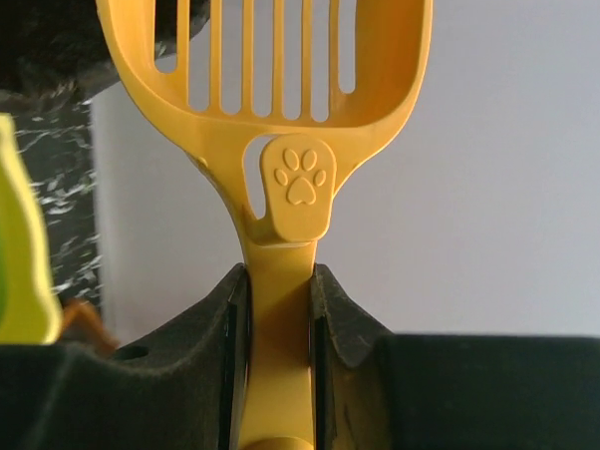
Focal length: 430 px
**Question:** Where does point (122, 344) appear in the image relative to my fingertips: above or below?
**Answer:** In the image, point (122, 344) is below the fingertips.

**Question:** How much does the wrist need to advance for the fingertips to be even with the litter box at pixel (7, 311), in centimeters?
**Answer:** Something like 10.4 centimeters.

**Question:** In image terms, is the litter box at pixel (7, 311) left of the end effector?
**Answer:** yes

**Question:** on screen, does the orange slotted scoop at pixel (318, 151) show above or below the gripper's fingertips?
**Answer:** In the shot, the orange slotted scoop at pixel (318, 151) is above the gripper's fingertips.

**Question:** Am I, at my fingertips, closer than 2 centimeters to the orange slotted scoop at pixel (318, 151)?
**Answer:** no

